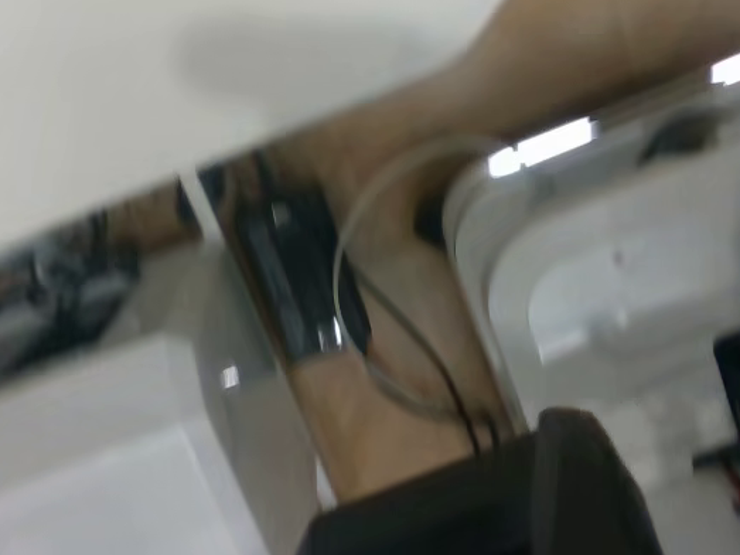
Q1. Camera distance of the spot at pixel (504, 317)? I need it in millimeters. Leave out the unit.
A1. 402

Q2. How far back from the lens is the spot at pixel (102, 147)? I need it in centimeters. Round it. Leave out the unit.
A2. 37

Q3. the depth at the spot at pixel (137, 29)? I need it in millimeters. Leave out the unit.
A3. 352

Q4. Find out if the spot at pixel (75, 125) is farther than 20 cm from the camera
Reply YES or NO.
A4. YES

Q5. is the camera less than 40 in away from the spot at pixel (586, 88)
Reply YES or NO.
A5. YES

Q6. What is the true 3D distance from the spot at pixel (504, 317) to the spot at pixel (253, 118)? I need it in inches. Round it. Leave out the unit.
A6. 6

